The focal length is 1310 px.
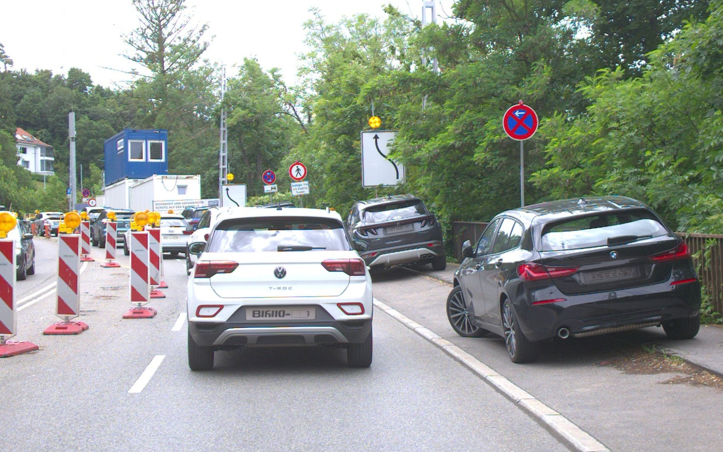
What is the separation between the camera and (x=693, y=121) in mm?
17785

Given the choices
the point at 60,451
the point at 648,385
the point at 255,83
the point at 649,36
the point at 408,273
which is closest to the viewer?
the point at 60,451

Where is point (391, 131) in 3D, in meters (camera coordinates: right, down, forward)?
(0.84, -2.68, 37.63)

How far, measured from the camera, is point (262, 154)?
74.7 m

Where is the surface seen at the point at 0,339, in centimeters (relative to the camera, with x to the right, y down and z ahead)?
(-447, 139, 1627)

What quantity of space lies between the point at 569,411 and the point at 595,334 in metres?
2.32

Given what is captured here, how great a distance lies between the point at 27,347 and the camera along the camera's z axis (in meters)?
14.3

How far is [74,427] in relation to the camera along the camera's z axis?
30.7 feet

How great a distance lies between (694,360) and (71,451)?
215 inches

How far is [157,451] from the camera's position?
27.7ft

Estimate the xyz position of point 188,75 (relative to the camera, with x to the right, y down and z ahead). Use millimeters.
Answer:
(-10048, -8695, 76136)

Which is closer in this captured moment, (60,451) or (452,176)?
(60,451)

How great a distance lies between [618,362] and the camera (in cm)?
1216

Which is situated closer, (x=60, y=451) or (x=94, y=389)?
(x=60, y=451)

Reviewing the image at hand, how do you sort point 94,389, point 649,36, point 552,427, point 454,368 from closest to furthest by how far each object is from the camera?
point 552,427 → point 94,389 → point 454,368 → point 649,36

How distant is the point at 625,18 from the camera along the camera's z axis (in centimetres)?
3037

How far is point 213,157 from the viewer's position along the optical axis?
74.8m

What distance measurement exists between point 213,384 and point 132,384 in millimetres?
725

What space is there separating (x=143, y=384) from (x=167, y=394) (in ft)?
3.58

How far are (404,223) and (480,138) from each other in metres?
2.60

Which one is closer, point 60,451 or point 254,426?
point 60,451

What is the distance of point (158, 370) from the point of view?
506 inches

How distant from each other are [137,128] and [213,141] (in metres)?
4.35
